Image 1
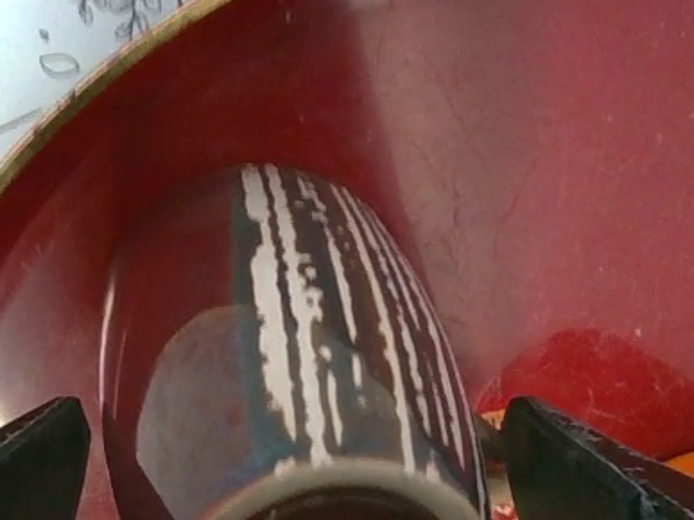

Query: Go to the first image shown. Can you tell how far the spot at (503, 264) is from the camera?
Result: 18.1 cm
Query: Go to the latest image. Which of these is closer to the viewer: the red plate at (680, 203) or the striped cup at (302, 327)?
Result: The striped cup
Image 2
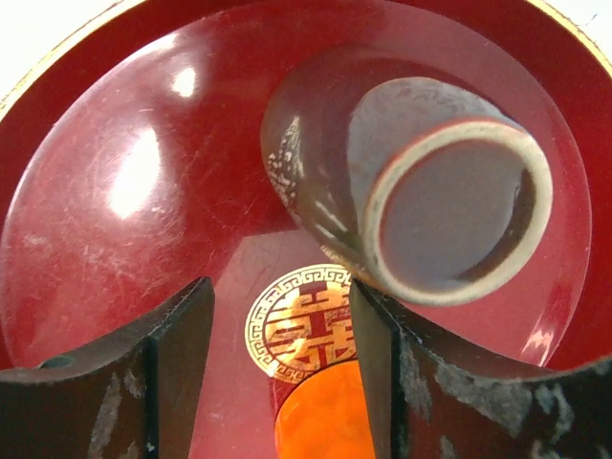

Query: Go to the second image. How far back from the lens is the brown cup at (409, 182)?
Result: 9.6 cm
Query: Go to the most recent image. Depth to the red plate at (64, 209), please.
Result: 15.4 cm
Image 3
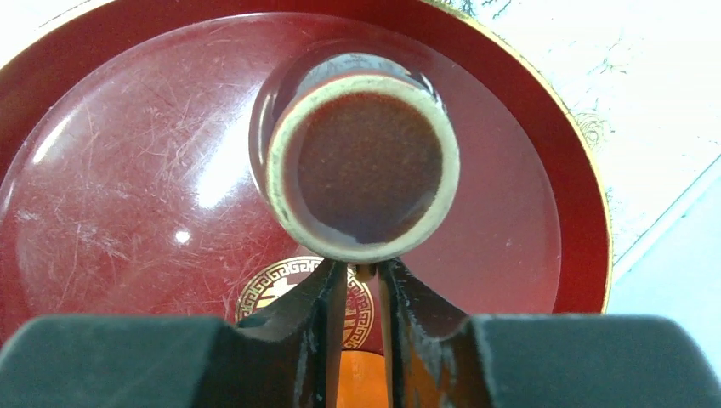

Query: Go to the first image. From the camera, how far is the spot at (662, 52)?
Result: 17.0 cm
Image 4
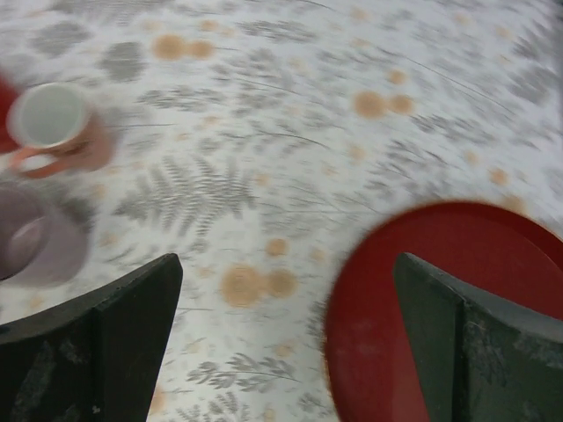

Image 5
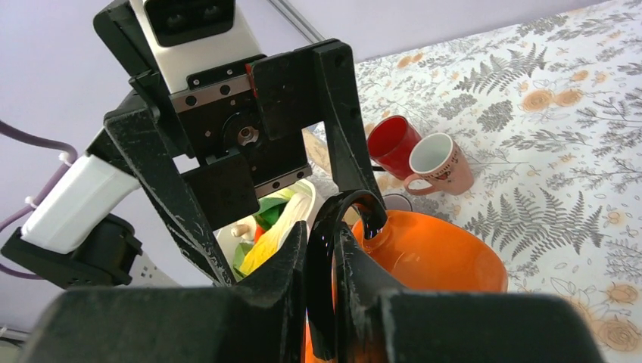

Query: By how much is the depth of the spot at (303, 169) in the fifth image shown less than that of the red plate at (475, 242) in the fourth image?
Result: 16.9 cm
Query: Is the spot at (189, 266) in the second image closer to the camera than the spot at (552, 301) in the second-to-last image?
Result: Yes
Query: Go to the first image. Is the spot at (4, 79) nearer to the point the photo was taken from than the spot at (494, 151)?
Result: Yes
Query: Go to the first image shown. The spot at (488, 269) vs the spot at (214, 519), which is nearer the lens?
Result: The spot at (214, 519)
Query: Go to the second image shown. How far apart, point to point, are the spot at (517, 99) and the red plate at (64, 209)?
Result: 18.5 cm
